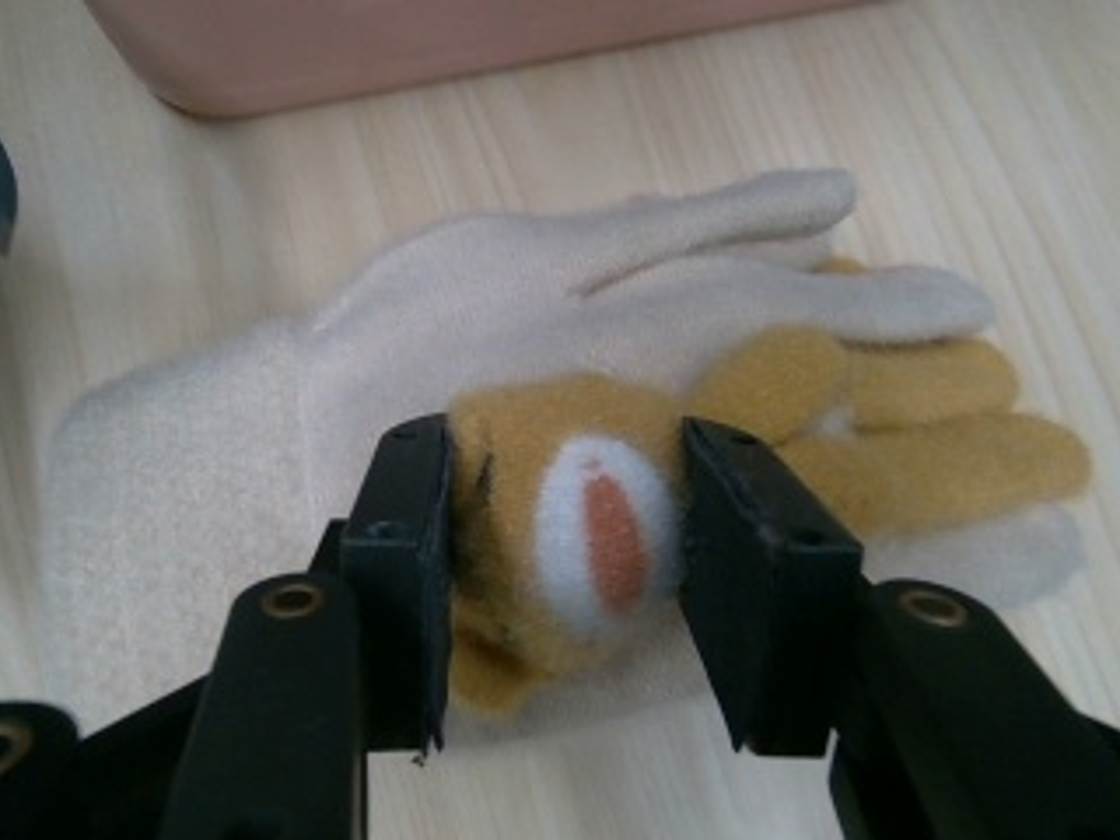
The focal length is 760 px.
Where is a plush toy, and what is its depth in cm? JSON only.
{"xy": [890, 425], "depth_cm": 10.2}
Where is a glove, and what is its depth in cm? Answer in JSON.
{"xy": [208, 456], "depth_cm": 10.9}
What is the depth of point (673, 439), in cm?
8.7
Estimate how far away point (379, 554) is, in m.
0.067
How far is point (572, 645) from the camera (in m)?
0.079
